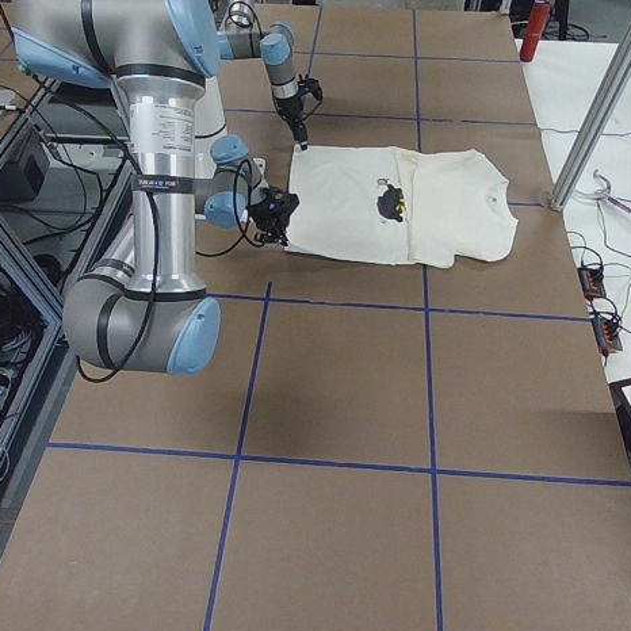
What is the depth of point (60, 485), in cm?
99.2
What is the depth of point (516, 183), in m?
1.51
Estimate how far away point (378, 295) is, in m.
1.26
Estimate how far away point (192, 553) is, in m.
0.92
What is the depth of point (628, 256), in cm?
148.9
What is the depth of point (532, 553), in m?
0.92
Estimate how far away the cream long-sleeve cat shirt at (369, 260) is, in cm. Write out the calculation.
Edge pixels: (287, 252), (451, 268)
Physical size ≈ 43.5 cm
Size in the image = sqrt((451 - 287)^2 + (268 - 252)^2) = 165 px
Focal length ≈ 500 px
Distance = focal length * physical size / size in the image = 500 * 43.5 / 165 = 131.8 cm
